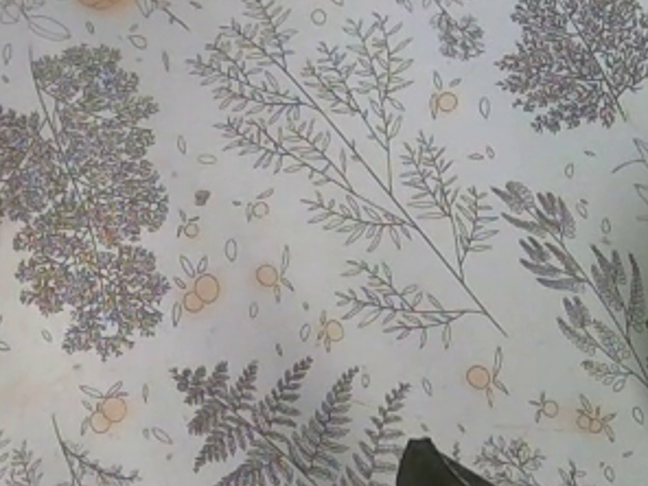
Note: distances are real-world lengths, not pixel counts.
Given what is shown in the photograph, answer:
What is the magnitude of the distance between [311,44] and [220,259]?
0.310 feet

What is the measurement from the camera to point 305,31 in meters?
0.363

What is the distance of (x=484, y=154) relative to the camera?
350 mm

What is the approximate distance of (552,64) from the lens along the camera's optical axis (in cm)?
35.8

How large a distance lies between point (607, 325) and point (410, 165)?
9.4 cm

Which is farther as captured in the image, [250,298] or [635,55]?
[635,55]

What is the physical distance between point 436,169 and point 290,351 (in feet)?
0.295

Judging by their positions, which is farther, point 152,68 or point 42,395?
point 152,68

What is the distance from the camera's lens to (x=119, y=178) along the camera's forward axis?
34.9cm

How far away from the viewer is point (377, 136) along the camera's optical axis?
1.155 ft

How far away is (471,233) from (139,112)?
0.463 ft

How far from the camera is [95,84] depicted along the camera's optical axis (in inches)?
14.13

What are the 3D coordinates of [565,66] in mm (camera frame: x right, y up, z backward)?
(90, 66, -358)

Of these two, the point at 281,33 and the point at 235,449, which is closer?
the point at 235,449

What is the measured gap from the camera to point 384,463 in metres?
0.322

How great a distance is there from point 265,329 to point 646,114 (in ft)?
0.537

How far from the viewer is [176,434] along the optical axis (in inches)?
12.76

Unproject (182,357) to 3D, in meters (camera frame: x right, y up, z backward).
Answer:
(-0.055, -0.045, -0.331)

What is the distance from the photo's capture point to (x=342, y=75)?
35.8 cm

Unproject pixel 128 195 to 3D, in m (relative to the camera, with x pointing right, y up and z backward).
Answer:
(-0.080, 0.019, -0.347)
